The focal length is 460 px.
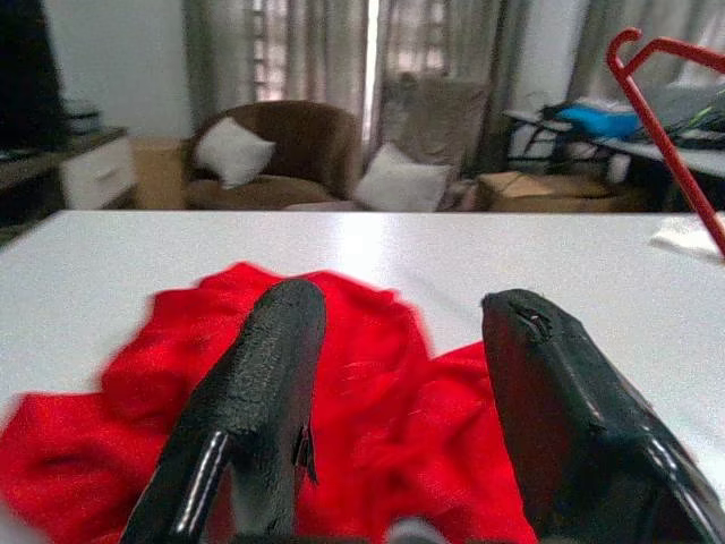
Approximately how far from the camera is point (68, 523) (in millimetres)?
217

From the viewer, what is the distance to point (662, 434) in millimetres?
60

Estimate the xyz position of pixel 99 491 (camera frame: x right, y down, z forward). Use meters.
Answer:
(-0.130, 0.105, 0.224)

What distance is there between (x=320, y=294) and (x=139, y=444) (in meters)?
0.191

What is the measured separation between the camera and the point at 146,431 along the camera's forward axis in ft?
0.804

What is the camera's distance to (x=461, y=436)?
0.891 ft

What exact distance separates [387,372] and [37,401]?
19.8 cm

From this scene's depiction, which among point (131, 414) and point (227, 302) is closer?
point (131, 414)

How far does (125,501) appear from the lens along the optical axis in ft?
0.735

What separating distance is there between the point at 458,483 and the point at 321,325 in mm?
173

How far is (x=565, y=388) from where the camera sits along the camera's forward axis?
66mm

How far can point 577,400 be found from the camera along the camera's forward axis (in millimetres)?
63

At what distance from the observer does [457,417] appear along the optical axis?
10.92 inches

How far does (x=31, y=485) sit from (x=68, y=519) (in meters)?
0.030

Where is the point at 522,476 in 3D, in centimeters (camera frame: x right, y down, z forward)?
(2.7, 3.5, 8.0)

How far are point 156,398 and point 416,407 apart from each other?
0.473 ft

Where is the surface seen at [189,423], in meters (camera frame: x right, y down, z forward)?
(-0.023, 0.020, 0.061)

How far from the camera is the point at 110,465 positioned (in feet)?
0.744

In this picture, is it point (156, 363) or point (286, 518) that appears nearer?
point (286, 518)

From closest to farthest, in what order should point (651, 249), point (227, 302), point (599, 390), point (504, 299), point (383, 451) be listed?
point (599, 390) < point (504, 299) < point (383, 451) < point (227, 302) < point (651, 249)

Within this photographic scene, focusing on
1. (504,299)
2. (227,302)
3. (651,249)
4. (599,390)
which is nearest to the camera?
(599,390)

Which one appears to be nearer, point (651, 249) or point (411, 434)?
point (411, 434)

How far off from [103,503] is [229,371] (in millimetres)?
212
